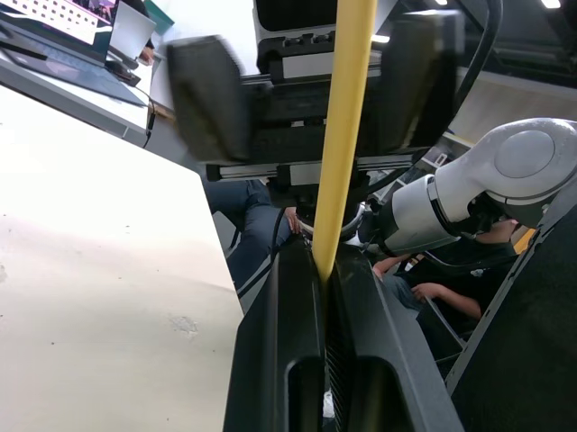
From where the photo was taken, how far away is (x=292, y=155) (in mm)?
128

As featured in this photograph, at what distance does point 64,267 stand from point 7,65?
661 mm

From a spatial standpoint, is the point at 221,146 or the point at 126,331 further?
the point at 126,331

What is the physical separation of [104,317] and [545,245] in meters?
0.31

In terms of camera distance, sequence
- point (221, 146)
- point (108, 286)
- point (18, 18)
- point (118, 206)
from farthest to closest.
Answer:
point (18, 18) > point (118, 206) > point (108, 286) > point (221, 146)

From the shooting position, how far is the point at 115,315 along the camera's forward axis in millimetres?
279

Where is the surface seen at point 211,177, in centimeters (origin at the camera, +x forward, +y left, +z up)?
(13.3, 2.9, 1.4)

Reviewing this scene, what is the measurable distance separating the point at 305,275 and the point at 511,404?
21.6cm

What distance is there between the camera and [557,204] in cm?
22.1

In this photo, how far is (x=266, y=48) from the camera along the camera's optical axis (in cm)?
13.3

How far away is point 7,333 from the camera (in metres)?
0.21

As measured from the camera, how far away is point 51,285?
0.27 m

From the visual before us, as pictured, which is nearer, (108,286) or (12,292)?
(12,292)

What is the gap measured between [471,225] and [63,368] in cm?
30.4

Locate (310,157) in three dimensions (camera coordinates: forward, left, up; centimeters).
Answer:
(12.9, -0.8, 2.1)

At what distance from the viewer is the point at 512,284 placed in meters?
0.23

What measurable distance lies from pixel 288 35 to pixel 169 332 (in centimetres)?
25.5

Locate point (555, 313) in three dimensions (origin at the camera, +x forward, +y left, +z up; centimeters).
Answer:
(20.4, -15.6, -5.8)

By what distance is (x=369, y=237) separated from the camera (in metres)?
0.34

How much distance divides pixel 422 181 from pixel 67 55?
3.165ft

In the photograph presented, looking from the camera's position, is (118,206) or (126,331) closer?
(126,331)

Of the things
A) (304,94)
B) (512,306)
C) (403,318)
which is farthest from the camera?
(512,306)

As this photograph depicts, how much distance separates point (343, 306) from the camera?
65 mm
